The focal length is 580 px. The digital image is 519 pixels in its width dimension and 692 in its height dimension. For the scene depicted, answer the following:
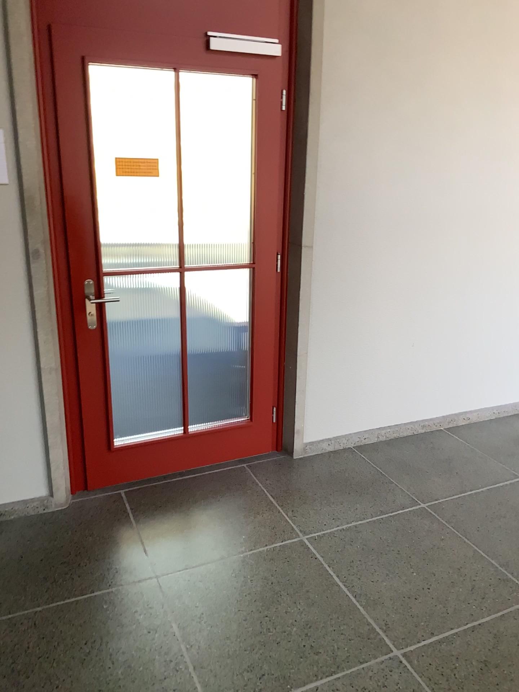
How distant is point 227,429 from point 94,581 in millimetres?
1103

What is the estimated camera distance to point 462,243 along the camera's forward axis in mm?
3389

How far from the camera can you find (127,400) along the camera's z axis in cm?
289

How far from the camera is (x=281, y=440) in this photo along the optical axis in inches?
130

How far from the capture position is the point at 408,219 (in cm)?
319

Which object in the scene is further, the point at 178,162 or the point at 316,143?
the point at 316,143

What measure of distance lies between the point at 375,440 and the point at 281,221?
146 cm

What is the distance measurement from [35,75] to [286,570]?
2240 millimetres

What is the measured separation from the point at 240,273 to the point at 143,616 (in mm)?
1608

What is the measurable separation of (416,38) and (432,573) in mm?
2535

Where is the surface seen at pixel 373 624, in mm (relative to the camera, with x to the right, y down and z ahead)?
(419, 1045, 2104)

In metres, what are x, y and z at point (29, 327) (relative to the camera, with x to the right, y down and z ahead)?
(-1.00, -0.05, 2.52)

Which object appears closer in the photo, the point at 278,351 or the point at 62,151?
the point at 62,151

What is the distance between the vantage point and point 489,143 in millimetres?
3268

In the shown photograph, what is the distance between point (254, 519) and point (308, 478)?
18.8 inches

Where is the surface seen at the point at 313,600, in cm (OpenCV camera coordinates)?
(21, 100, 221)

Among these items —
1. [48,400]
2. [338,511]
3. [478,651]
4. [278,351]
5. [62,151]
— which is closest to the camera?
[478,651]

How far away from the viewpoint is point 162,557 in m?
2.43

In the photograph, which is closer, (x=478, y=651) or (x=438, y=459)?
(x=478, y=651)

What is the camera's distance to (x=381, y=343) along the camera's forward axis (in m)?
3.36

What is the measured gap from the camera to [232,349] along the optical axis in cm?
302

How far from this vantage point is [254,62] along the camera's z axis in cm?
266

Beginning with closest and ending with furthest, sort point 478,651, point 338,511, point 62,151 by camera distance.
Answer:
1. point 478,651
2. point 62,151
3. point 338,511
